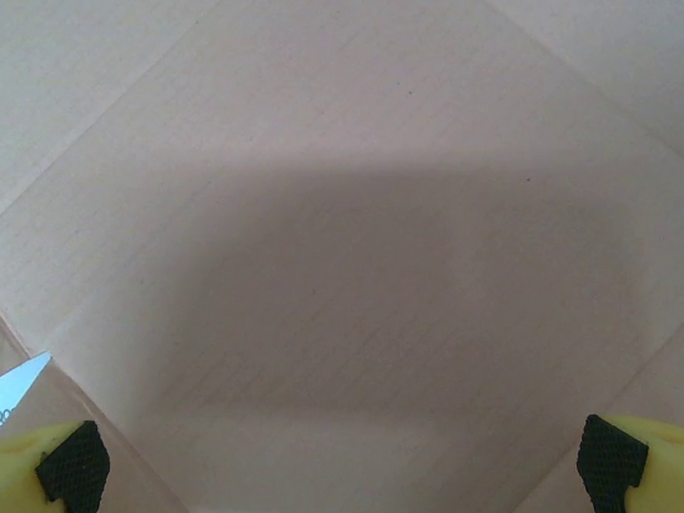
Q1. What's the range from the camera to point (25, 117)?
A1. 135 mm.

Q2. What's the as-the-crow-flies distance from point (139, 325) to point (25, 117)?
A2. 69 mm.

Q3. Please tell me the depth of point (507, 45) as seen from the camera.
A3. 125 mm.

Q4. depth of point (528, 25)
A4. 126 mm.

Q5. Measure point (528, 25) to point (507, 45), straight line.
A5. 8 mm.

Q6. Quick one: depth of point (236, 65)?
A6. 131 mm.

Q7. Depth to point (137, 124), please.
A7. 131 mm.

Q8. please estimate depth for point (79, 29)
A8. 138 mm.

